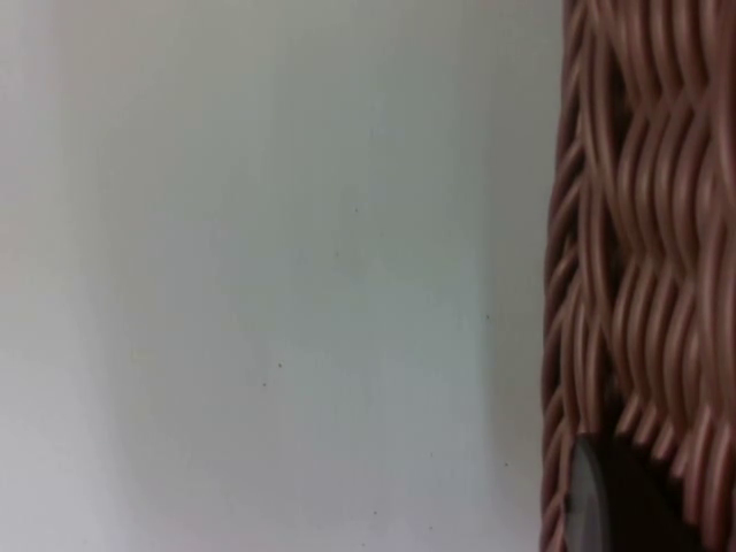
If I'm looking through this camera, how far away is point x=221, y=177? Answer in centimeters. Depth: 23.4cm.
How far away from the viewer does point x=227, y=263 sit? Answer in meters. It's 0.236m away.
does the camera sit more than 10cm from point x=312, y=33 yes
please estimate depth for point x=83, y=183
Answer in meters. Depth: 0.218m.
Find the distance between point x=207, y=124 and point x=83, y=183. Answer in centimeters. About 4.3cm apart.
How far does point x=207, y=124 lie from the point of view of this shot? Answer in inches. Its depth is about 9.1in.
